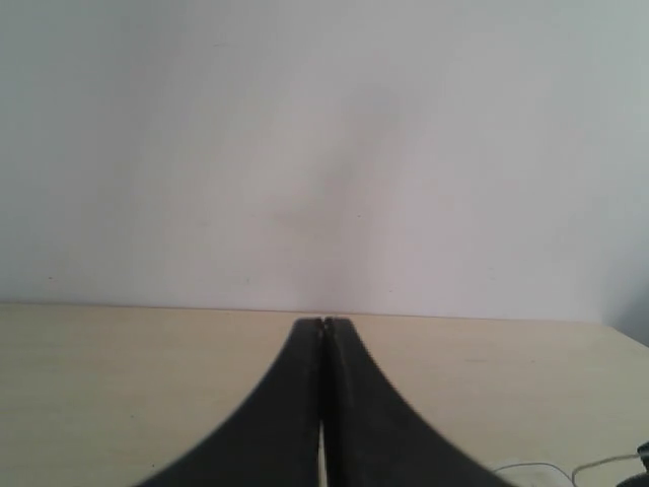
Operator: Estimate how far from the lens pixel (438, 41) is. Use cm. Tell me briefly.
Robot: It's about 71.1 cm away.
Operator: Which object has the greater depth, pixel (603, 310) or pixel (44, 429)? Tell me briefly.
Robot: I think pixel (603, 310).
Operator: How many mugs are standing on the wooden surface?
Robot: There are no mugs on the surface.
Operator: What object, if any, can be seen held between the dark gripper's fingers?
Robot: Nothing visible
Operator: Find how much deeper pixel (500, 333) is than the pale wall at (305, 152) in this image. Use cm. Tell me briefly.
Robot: The gap is 18.0 cm.
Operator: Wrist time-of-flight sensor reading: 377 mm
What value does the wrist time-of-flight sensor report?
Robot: 377 mm
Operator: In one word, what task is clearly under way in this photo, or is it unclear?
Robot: Unclear
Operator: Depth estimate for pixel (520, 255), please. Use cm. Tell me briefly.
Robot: Roughly 91.3 cm.
